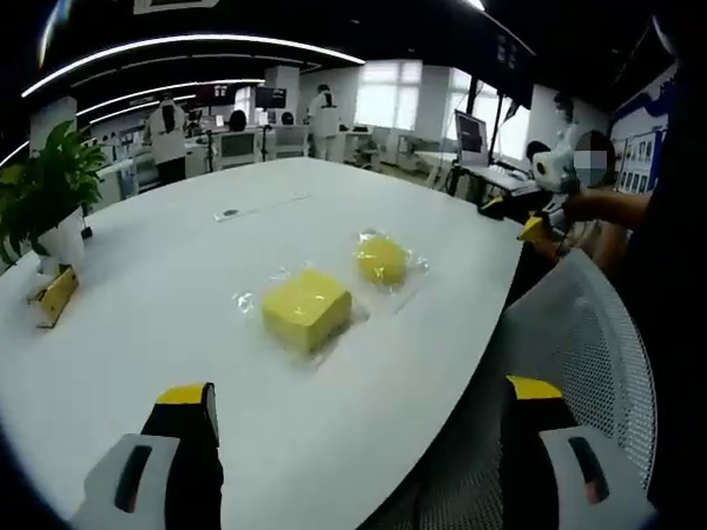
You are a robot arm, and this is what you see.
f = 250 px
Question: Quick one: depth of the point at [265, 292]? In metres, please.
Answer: 0.330 metres

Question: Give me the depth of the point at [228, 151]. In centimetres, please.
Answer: 218.3 centimetres

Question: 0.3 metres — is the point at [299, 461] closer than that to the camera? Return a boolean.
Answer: true

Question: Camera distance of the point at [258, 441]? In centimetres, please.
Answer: 16.4 centimetres

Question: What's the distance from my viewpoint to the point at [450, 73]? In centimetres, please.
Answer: 359.7 centimetres

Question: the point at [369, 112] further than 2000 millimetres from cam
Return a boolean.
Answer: true

